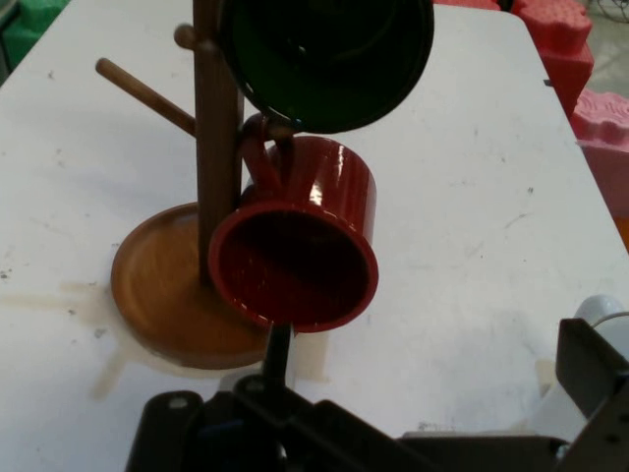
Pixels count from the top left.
**Question:** Which is nearer in depth, the green mug located at (328,60) or the red mug located at (300,247)? Tell me briefly.
**Answer:** It looks like the green mug is nearer.

**Question:** Which has the lower depth value, the surface at (474,268) or the post located at (216,147)? Tell me briefly.
**Answer:** The post located at (216,147).

**Question:** How far into the scene is the surface at (15,360), counting from the camera? Tell me briefly.
**Answer:** Approximately 38.3 cm.

**Question:** Which of the surface at (493,196) and the surface at (607,46) is at the greater distance from the camera? Tell me briefly.
**Answer:** The surface at (607,46), it's more distant.

**Question:** The surface at (30,208) is how far from the camera? Tell me briefly.
**Answer:** 48.2 cm or so.

**Question:** Does the surface at (418,87) or the surface at (284,203) sit farther from the camera? Tell me briefly.
**Answer:** the surface at (418,87)

**Question:** Compute the norm of the vector from the red mug located at (300,247) to the surface at (418,87). Tell me briefly.
**Answer:** About 33.0 cm.

